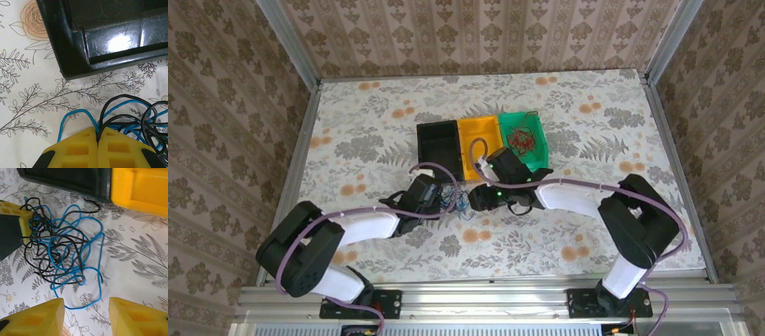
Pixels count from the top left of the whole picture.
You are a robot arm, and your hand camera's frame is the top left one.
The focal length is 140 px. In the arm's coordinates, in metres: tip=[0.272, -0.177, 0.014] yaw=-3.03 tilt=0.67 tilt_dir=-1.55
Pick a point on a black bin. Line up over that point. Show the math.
Black bin: pixel (73, 42)
Where the gripper would land: (97, 134)
Error right in the picture: about -0.014 m
Error up in the picture: about 0.046 m
Picture right, in the arm's axes = (cos(yaw), sin(yaw)) = (cos(-3.03), sin(-3.03)) = (-0.994, -0.111)
Picture up, in the arm's axes = (-sin(yaw), cos(yaw)) = (0.111, -0.994)
Move = error right * picture right + error up * picture up = -0.014 * (-0.994, -0.111) + 0.046 * (0.111, -0.994) = (0.019, -0.044) m
New position = tip + move = (0.272, -0.177) + (0.019, -0.044) = (0.291, -0.221) m
Distance to move = sqrt(0.019^2 + (-0.044)^2) = 0.048 m
Lined up to begin with (within 0.02 m)? 0.048 >= 0.02, so no
